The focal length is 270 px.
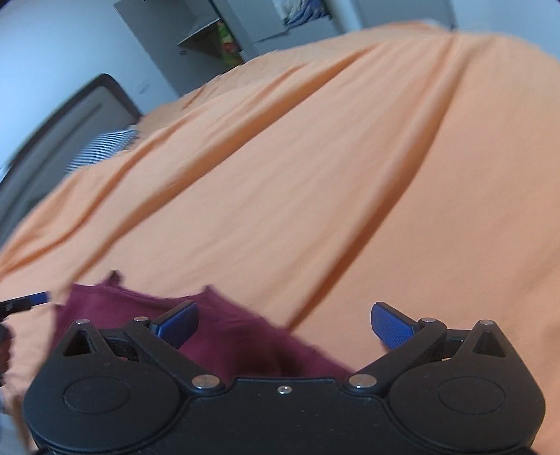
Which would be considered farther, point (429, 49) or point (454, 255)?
point (429, 49)

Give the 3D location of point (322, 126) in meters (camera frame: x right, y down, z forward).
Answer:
(0.052, -0.125, 0.313)

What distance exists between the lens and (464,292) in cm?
13.3

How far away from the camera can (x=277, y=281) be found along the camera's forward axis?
0.201m

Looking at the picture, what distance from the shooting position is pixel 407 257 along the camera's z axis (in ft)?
0.555

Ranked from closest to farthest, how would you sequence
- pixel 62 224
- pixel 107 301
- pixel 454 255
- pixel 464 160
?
1. pixel 454 255
2. pixel 464 160
3. pixel 107 301
4. pixel 62 224

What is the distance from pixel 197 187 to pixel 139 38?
8.831ft

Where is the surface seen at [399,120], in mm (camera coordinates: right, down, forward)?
(126, -116, 250)

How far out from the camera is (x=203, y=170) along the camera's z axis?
38.0cm

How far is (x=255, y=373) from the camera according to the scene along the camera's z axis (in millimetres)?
153

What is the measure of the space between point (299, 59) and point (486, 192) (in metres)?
1.008

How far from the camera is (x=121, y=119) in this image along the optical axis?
1.675 meters

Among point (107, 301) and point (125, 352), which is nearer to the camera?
point (125, 352)

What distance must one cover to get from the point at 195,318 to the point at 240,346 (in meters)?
0.061

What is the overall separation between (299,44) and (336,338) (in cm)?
259.6

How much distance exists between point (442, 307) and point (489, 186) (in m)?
0.107

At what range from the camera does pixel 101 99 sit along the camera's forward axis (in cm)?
151.5

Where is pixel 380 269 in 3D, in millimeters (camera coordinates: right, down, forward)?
(70, 29, 174)

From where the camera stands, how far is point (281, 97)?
0.403m

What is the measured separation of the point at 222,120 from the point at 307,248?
1.170ft

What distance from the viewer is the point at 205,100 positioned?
1.162m

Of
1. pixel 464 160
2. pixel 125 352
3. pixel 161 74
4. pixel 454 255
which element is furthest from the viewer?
pixel 161 74

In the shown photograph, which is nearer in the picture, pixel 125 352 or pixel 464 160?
pixel 125 352
